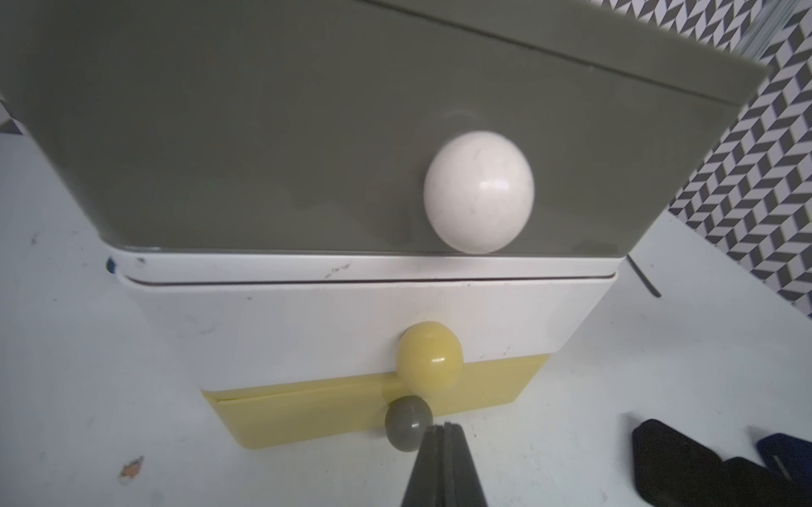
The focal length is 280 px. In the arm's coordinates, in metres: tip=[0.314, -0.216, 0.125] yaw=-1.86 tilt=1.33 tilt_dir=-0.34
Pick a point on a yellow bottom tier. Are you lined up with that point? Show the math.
Yellow bottom tier: pixel (269, 416)
Spot straight below the gripper: below the picture
Offset right in the picture ≈ -0.073 m
Offset up in the picture ≈ 0.028 m
Picture right, in the arm's axes = (cos(yaw), sin(yaw)) = (cos(-1.86), sin(-1.86)) = (-0.285, -0.958)
Picture up, in the arm's axes = (-sin(yaw), cos(yaw)) = (0.958, -0.285)
Move = offset right × picture right + offset up × picture up = -0.073 × (-0.285, -0.958) + 0.028 × (0.958, -0.285) = (0.048, 0.062) m
Target = tip + move = (0.314, -0.216) + (0.048, 0.062) = (0.362, -0.154) m
Length of the move = √(0.048² + 0.062²) = 0.078 m
Lined up (within 0.02 m)? 0.078 ≥ 0.02, so no
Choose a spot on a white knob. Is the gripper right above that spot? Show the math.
White knob: pixel (478, 187)
Spot straight below the gripper: below the picture
Offset right in the picture ≈ -0.003 m
Offset up in the picture ≈ 0.030 m
Picture right, in the arm's axes = (cos(yaw), sin(yaw)) = (cos(-1.86), sin(-1.86)) = (-0.285, -0.958)
Picture up, in the arm's axes = (-sin(yaw), cos(yaw)) = (0.958, -0.285)
Move = offset right × picture right + offset up × picture up = -0.003 × (-0.285, -0.958) + 0.030 × (0.958, -0.285) = (0.030, -0.006) m
Target = tip + move = (0.314, -0.216) + (0.030, -0.006) = (0.344, -0.222) m
Length of the move = √(0.030² + (-0.006)²) = 0.031 m
Lined up (within 0.02 m)? 0.031 ≥ 0.02, so no
